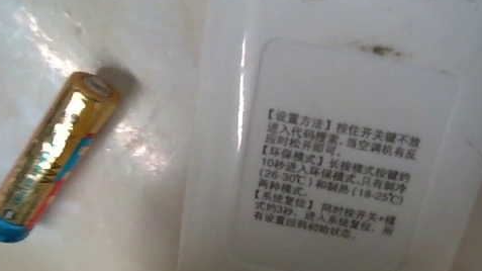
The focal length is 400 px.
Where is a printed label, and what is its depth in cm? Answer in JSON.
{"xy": [348, 125], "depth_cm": 6.9}
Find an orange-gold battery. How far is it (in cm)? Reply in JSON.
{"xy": [85, 103], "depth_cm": 7.9}
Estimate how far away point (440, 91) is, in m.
0.067
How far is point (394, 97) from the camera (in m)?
0.067
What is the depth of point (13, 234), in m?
0.088
